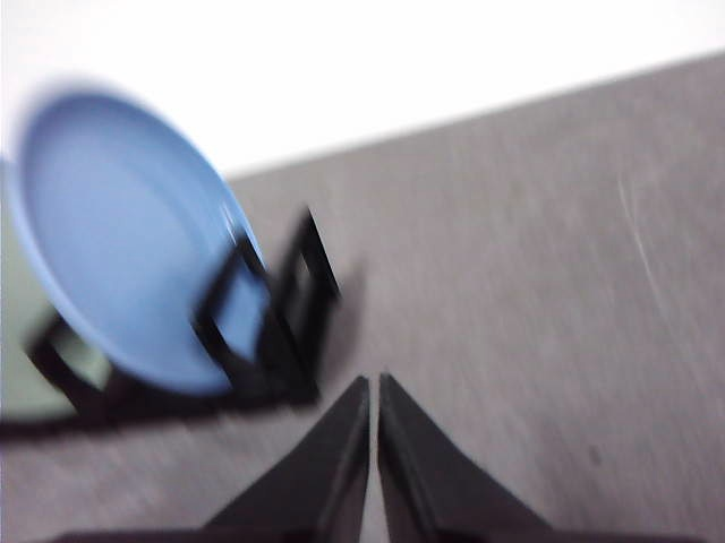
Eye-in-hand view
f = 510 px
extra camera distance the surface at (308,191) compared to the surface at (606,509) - 0.396 m
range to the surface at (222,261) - 0.352 m
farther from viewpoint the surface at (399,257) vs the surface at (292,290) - The surface at (399,257)
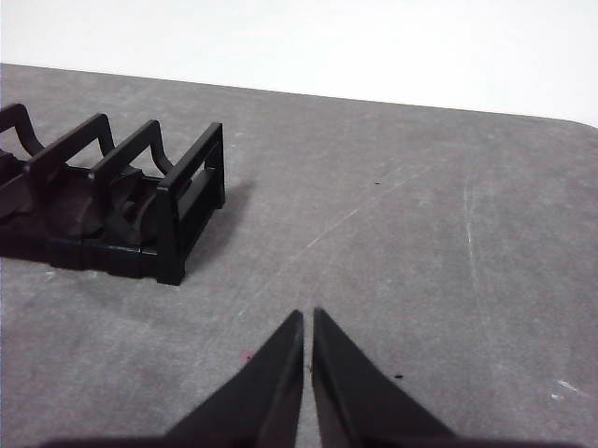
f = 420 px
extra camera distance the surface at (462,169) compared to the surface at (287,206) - 0.100 m
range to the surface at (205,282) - 0.302 m
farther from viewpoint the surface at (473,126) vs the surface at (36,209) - The surface at (473,126)
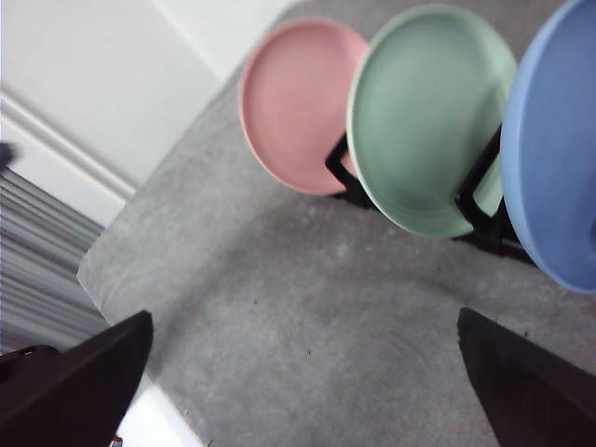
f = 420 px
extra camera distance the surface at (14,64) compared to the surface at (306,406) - 0.836 m
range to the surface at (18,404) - 0.075 m
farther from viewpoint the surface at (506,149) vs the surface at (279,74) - The surface at (279,74)
